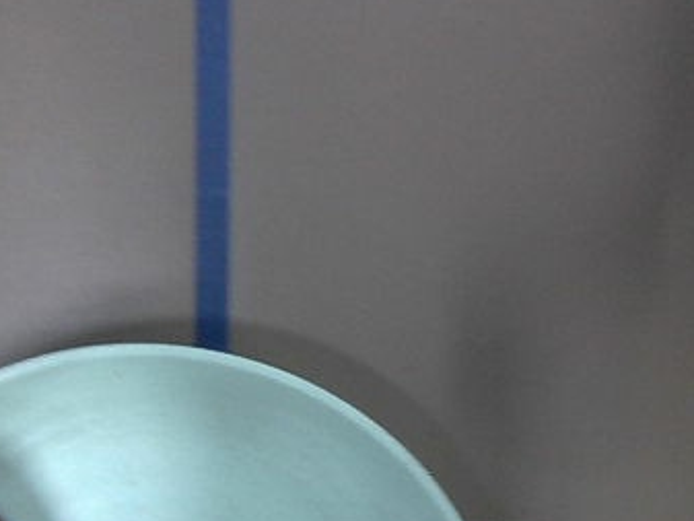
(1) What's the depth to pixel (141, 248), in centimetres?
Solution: Approximately 28 centimetres.
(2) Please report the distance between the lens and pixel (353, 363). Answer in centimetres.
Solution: Approximately 28 centimetres.
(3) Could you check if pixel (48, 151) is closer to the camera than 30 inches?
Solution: Yes.
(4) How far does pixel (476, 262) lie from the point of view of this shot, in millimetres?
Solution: Approximately 276 millimetres.
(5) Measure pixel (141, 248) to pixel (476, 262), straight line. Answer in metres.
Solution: Approximately 0.10 metres.
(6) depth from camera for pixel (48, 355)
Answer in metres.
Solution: Approximately 0.28 metres.
